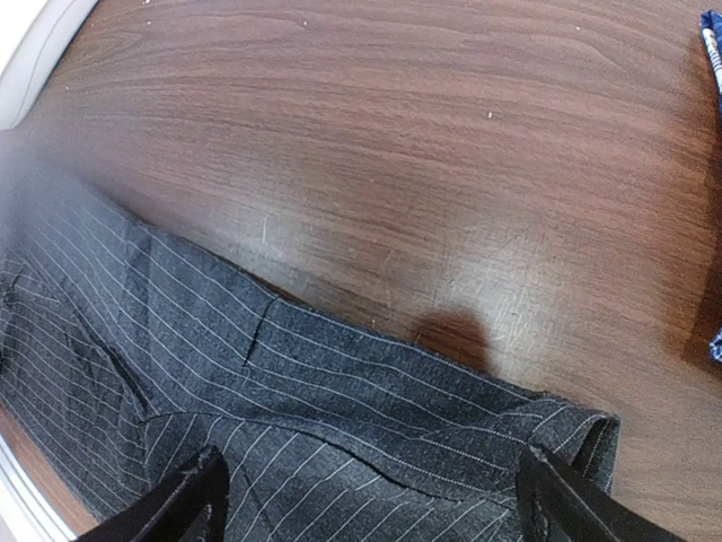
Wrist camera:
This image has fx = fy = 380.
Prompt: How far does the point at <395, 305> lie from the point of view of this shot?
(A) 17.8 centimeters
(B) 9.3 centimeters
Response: A

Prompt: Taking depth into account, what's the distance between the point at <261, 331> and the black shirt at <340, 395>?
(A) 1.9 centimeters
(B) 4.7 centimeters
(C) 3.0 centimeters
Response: B

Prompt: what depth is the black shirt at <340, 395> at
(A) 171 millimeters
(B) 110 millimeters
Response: A

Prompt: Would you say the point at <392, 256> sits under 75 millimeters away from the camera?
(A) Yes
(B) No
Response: B

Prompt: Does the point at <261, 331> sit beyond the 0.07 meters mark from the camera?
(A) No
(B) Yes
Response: B

